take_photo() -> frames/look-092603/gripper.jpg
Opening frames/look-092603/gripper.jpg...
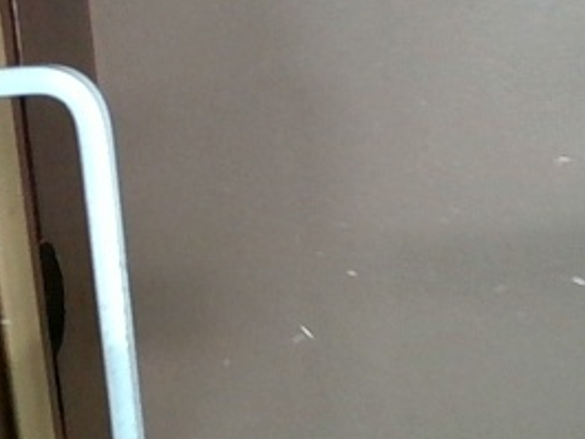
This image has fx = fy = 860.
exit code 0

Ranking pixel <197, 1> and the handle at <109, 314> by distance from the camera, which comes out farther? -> Pixel <197, 1>
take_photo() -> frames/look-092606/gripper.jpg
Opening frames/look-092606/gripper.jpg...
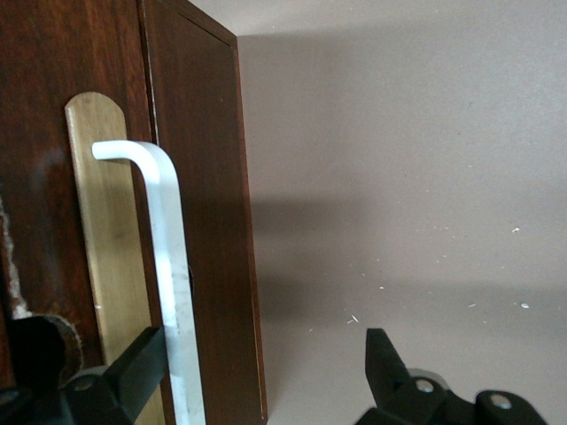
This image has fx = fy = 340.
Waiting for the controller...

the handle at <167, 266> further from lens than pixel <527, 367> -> No
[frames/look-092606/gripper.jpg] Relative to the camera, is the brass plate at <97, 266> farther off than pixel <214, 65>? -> No
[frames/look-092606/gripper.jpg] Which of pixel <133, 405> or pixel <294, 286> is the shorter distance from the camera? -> Pixel <133, 405>
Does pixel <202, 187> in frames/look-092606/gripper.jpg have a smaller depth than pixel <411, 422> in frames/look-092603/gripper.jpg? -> Yes
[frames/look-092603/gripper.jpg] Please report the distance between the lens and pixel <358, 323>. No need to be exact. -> ~41 centimeters
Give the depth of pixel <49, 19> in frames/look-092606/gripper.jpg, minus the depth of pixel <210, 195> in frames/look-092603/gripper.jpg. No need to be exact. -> -26 centimeters
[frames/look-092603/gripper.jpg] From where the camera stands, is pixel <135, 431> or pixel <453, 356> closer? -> Pixel <135, 431>
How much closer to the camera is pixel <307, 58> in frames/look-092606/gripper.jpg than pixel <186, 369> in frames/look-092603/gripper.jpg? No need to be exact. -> 15 centimeters
